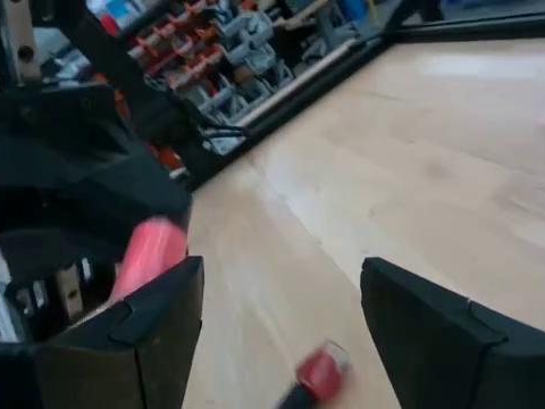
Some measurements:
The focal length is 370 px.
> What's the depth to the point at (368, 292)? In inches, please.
3.9
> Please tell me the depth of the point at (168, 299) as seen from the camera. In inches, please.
2.9
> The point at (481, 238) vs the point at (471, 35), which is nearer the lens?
point at (481, 238)
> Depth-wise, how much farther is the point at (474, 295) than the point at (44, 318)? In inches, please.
2.2
